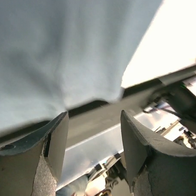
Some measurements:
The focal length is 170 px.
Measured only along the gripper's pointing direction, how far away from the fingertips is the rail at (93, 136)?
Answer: 91 mm
